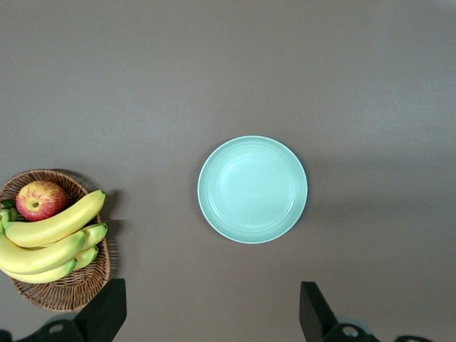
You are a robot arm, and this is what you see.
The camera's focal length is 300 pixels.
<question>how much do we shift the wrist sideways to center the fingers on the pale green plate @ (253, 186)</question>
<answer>right: 1.9 in</answer>
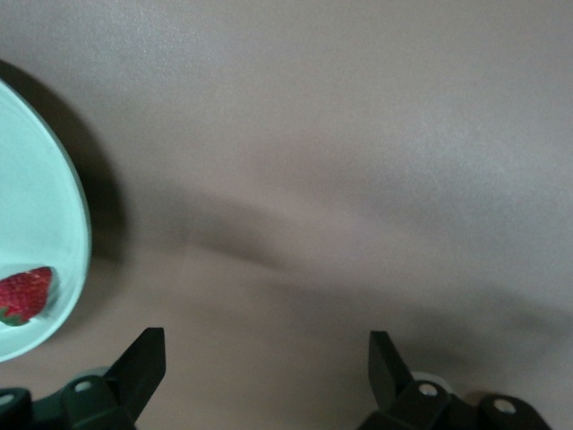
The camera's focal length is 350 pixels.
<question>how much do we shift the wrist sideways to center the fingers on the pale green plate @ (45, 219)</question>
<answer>left: 5.6 in</answer>
